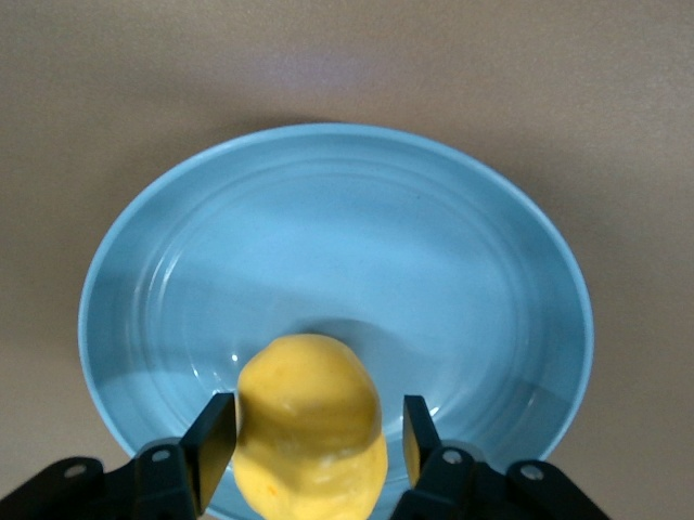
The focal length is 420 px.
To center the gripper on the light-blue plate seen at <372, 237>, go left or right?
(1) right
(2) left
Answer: (1) right
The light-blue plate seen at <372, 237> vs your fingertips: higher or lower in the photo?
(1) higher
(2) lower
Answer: (1) higher
